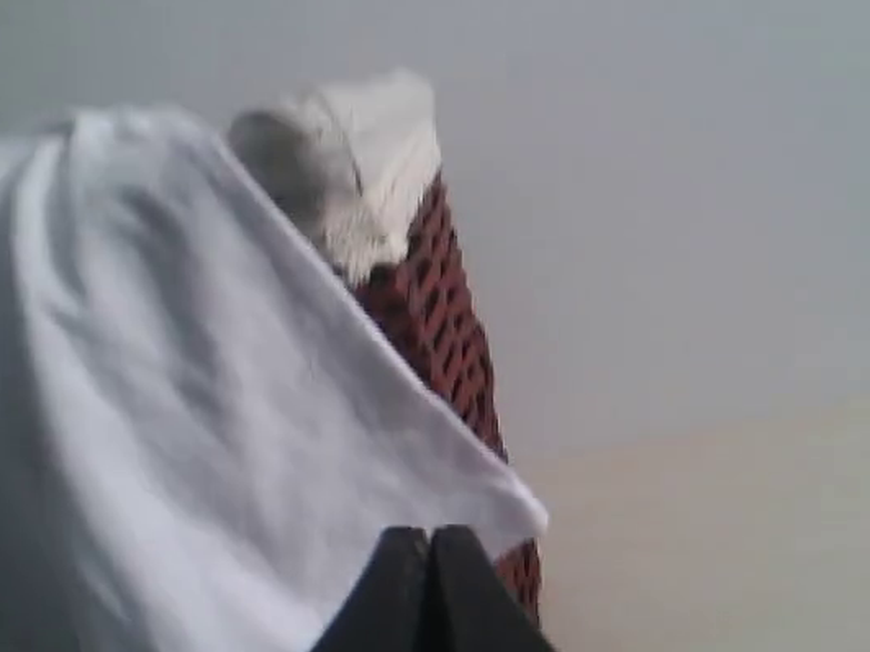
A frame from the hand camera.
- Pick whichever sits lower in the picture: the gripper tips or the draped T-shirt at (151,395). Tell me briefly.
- In the picture, the gripper tips appear lower than the draped T-shirt at (151,395).
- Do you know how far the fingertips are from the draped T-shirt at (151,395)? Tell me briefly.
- My estimate: 12.8cm.
